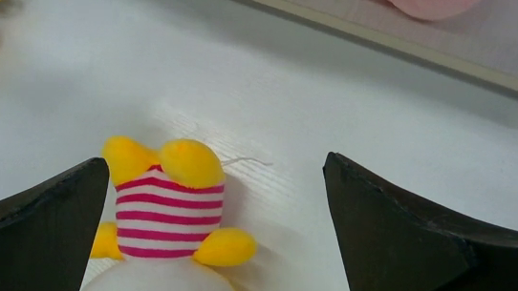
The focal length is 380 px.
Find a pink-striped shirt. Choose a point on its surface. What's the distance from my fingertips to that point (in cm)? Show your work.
Where the fingertips would meet: pixel (214, 164), depth: about 14.9 cm
Pink-striped shirt: pixel (165, 218), depth: about 25.9 cm
Forward = object depth - fingertip depth = 25.9 - 14.9 = 11.0 cm
Right of the fingertips: about -3.8 cm
Down from the fingertips: about 5.2 cm
Straight-line distance = sqrt(forward^2 + right^2 + down^2) = sqrt(11.0^2 + (-3.8)^2 + 5.2^2) = 12.7 cm
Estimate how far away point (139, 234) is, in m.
0.261
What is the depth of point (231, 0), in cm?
38.8
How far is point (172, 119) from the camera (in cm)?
35.9
